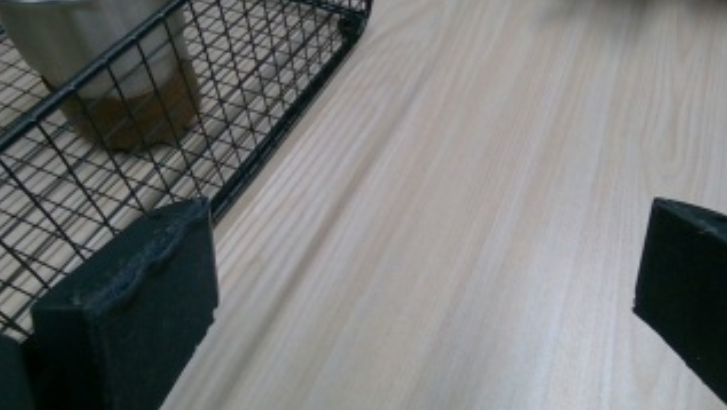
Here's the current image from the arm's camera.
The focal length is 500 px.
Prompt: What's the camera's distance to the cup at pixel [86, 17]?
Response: About 7.4 in from the camera.

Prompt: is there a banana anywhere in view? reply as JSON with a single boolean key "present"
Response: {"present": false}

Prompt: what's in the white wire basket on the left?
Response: The wire basket is black, not white, and it has a cup-like container with a brown lower part in it.

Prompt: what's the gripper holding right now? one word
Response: Nothing

